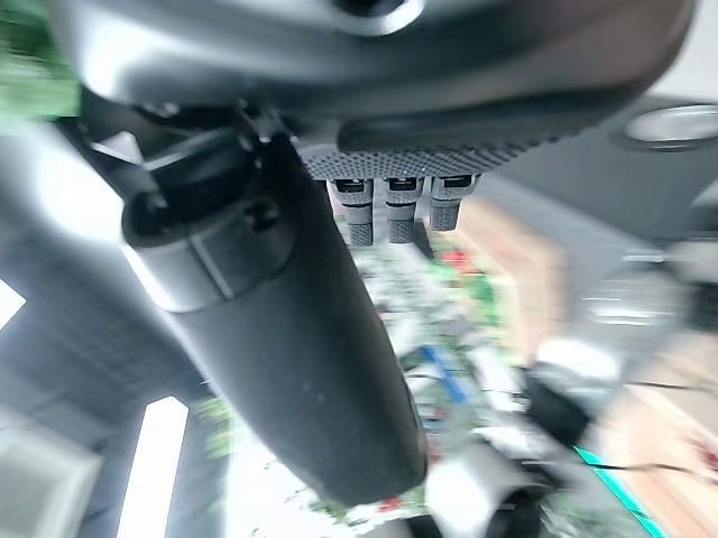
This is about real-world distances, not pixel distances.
d(the point at column 319, row 269, the point at column 414, row 118) - 29 millimetres
farther of the point at column 368, row 73 and the point at column 377, row 404 - The point at column 377, row 404
depth reading for the point at column 458, row 61 - 43 millimetres
sensor-to-point at column 319, row 269 distance - 61 millimetres
real distance the point at column 377, row 404 to the point at column 368, row 73 - 65 millimetres
the point at column 250, row 367 depth (from camera) - 65 millimetres
